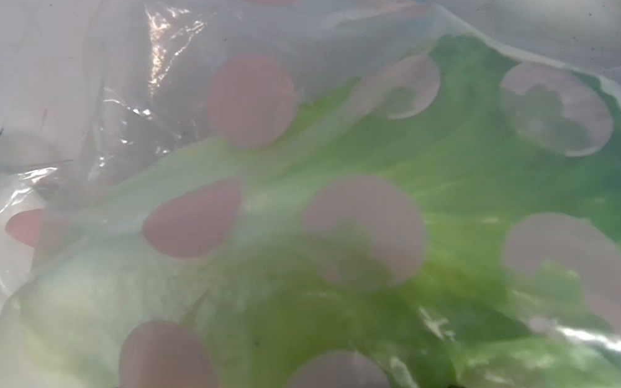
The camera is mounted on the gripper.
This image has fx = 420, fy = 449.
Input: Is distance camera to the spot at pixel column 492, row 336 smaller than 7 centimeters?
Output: No.
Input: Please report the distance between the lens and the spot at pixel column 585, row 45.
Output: Around 19.1 centimeters.
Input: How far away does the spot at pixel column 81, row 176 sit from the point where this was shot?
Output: Around 17.5 centimeters.
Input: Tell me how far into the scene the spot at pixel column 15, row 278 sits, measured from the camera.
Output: Around 17.6 centimeters.
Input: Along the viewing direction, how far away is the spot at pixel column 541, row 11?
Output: Around 18.7 centimeters.
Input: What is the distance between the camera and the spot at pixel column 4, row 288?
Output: Around 17.7 centimeters.
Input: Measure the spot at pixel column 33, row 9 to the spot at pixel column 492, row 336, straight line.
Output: Around 20.1 centimeters.
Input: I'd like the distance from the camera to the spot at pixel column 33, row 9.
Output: Around 16.4 centimeters.
